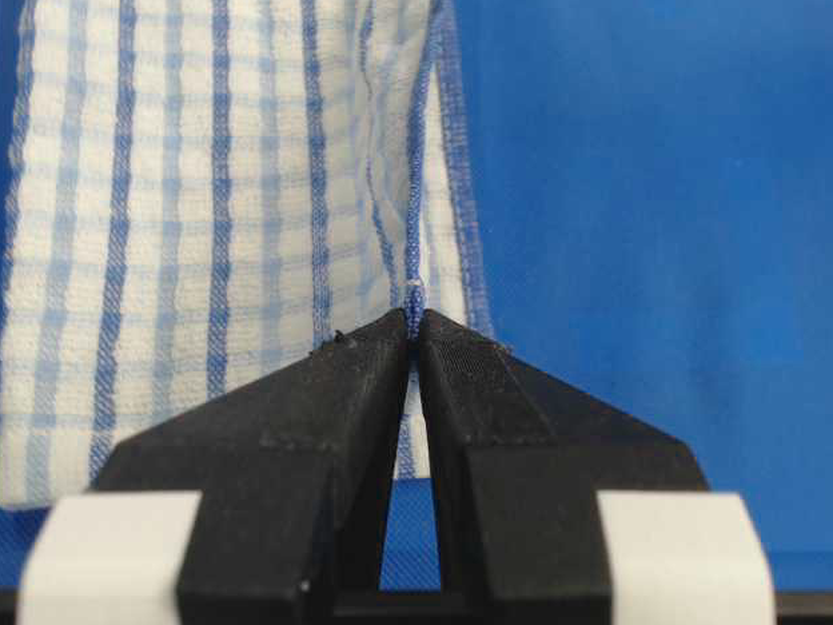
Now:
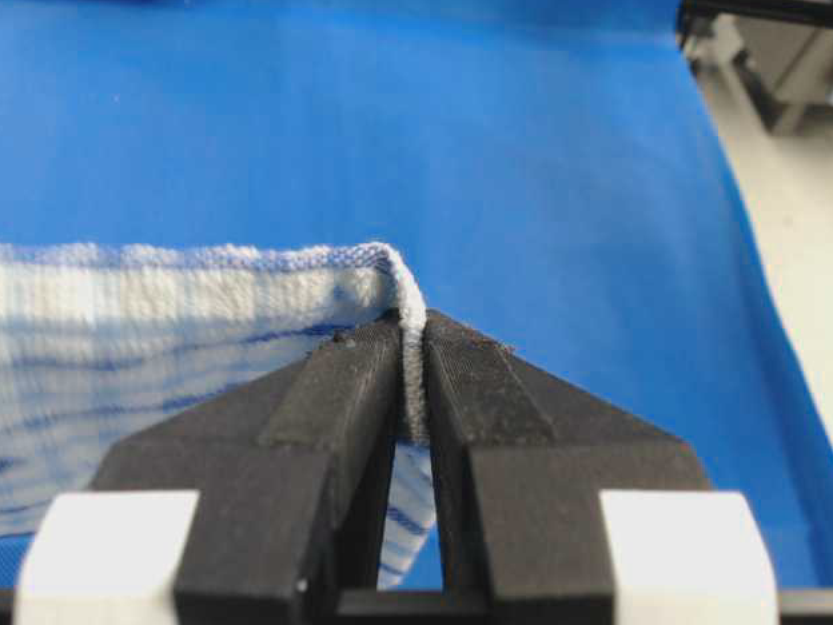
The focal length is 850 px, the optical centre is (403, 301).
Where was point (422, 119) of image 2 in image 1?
out of view
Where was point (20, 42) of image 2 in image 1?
out of view
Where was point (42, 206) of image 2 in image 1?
out of view
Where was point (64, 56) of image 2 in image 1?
out of view
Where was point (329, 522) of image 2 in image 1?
on the gripper
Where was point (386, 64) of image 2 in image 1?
out of view
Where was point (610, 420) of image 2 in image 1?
on the gripper
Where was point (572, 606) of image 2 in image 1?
on the gripper
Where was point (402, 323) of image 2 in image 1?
moved
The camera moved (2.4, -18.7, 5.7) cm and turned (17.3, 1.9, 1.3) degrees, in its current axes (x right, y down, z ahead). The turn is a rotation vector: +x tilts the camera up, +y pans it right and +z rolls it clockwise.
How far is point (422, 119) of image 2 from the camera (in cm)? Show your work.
In image 1: out of view, so can't triangulate
Estimated depth ≈ 42.4 cm
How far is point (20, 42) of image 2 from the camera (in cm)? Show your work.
In image 1: out of view, so can't triangulate
Estimated depth ≈ 39.8 cm
